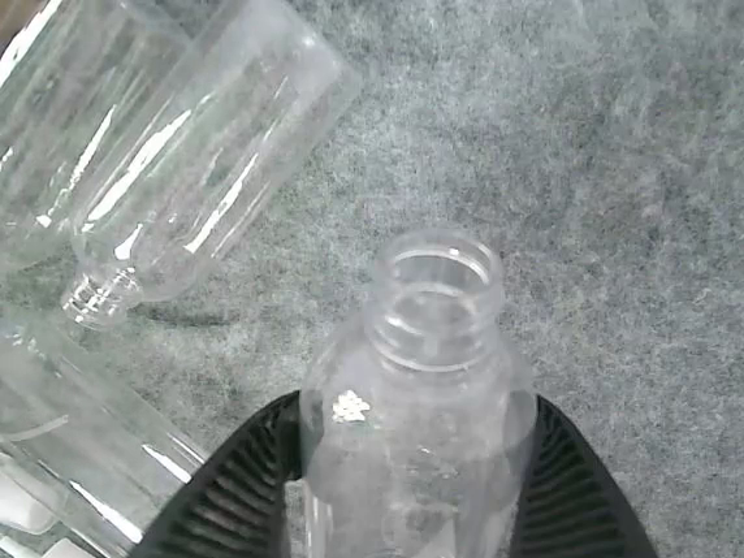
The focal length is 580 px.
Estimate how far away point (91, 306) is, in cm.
20.2
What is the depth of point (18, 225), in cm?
20.0
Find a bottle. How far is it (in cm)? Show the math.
Pixel: (264, 85)
Endpoints: (73, 319), (308, 27)
Size in pixels = √((308 - 73)² + (319 - 27)²) = 375 px
Physical size ≈ 12.7 cm
Distance = focal length · physical size / size in pixels = 580 · 12.7 / 375 = 19.6 cm
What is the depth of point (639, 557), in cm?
8.5
